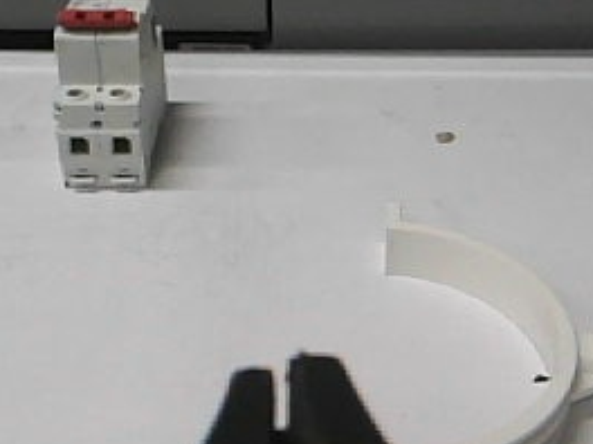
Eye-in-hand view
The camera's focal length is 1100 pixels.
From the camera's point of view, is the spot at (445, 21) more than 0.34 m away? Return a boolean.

True

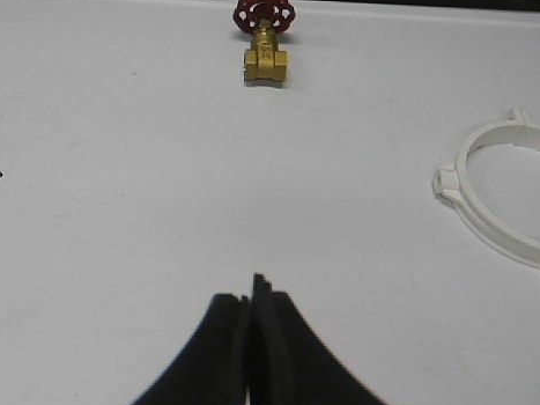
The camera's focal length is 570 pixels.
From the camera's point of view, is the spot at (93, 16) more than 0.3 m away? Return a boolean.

True

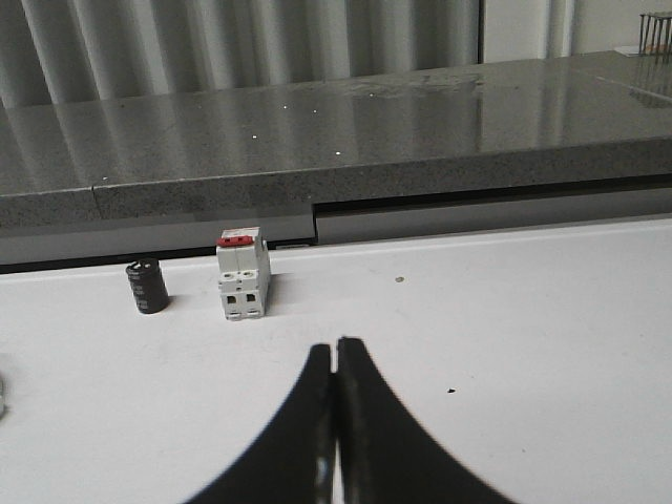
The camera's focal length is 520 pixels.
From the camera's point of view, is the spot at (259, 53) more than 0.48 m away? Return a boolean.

True

